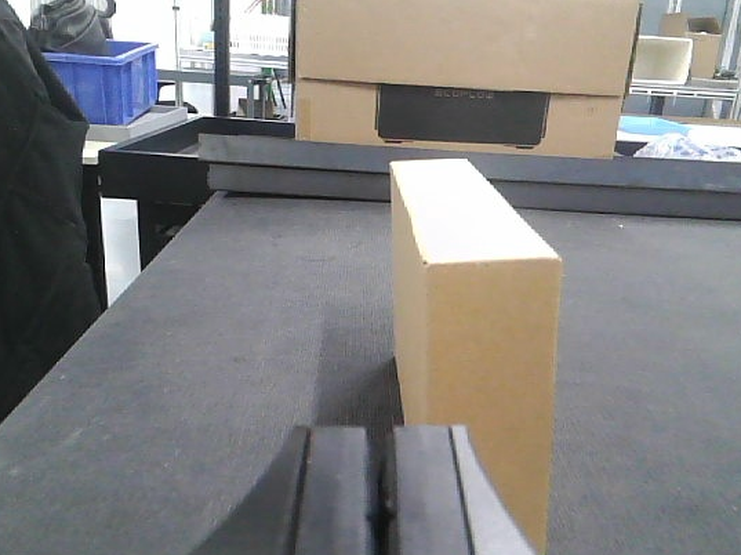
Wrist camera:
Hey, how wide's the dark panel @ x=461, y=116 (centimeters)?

Around 6.9 cm.

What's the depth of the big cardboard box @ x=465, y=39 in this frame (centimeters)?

Around 89.2 cm.

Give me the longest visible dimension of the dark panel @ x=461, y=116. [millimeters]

Around 232 mm.

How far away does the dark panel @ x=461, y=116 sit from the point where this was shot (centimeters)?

Around 93.3 cm.

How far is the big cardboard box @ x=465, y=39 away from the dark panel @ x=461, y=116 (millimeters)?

Around 99 mm.

